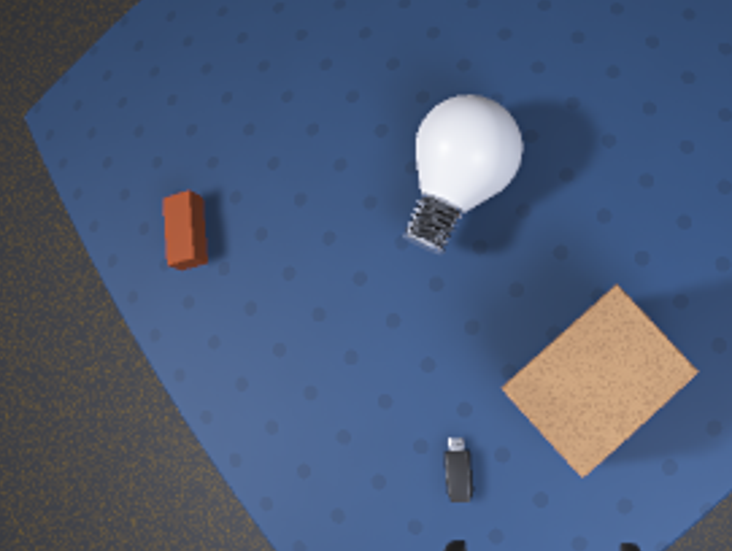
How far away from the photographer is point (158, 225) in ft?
1.568

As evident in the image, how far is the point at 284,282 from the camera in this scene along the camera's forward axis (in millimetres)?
440

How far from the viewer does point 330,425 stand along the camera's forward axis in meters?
0.415

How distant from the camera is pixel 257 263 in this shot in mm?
448

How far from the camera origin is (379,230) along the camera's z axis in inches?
16.83
